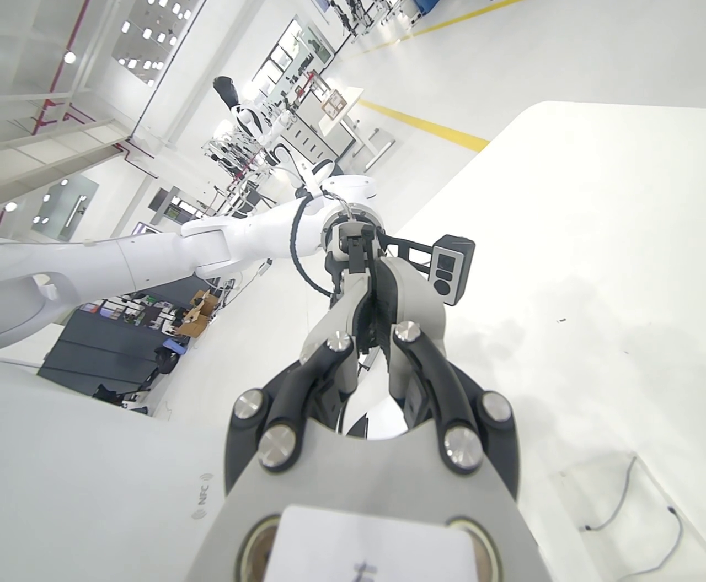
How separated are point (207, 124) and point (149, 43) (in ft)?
5.359

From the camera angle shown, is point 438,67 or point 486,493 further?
point 438,67

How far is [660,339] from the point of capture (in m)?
0.301

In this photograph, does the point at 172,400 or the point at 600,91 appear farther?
the point at 172,400

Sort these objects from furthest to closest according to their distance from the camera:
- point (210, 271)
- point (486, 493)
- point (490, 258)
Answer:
point (490, 258) > point (210, 271) > point (486, 493)

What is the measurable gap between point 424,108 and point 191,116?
5.990 meters

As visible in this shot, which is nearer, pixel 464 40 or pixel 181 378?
pixel 464 40

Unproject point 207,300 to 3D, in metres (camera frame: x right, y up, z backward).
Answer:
(-2.808, -0.474, -4.112)

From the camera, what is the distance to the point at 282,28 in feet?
18.459

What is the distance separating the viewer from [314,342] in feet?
0.296

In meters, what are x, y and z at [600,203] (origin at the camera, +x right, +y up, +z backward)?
(0.384, 0.117, -0.417)

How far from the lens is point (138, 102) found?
212.74 inches

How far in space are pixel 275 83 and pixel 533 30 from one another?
569.4cm

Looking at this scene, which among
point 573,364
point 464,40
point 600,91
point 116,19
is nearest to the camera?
point 573,364

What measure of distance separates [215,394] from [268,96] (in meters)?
6.182

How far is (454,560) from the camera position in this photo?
43 millimetres

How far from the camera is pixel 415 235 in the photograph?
698mm

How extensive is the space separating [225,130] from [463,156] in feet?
20.025

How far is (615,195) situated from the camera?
408 millimetres

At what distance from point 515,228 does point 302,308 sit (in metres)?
2.075

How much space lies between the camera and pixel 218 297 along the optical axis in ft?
14.188

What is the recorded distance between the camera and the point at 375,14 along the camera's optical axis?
17.430ft

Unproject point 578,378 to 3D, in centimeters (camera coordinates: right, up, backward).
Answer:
(27.7, -14.5, -33.4)
